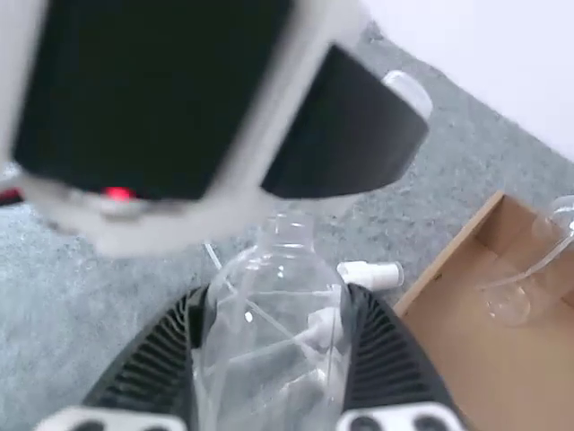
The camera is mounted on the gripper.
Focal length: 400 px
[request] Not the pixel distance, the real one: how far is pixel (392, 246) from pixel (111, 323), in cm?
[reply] Roughly 19.0 cm.
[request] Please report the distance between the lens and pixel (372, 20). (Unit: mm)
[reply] Looks like 495 mm.
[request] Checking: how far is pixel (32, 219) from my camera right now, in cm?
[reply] About 26.4 cm from the camera.
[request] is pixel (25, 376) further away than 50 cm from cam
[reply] no
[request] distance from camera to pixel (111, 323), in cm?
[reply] Estimated at 22.8 cm.
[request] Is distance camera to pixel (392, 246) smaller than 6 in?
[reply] no
